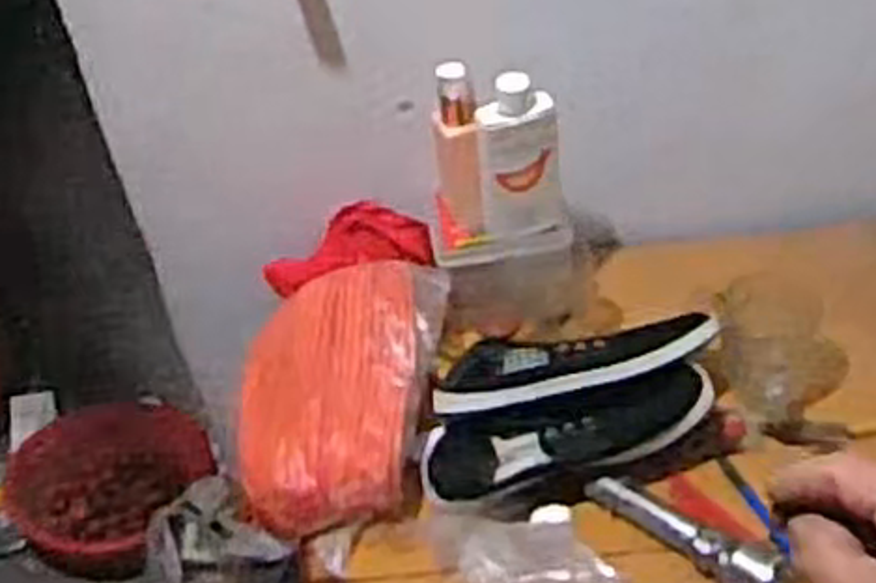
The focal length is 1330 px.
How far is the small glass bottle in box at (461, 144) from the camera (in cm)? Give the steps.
Edges: (452, 60), (462, 250)
Real size ≈ 16.2 cm
Size in pixels = sqrt((462 - 452)^2 + (250 - 60)^2) = 190 px
Distance = focal length * real size / size in pixels = 1330 * 16.2 / 190 = 113.4 cm
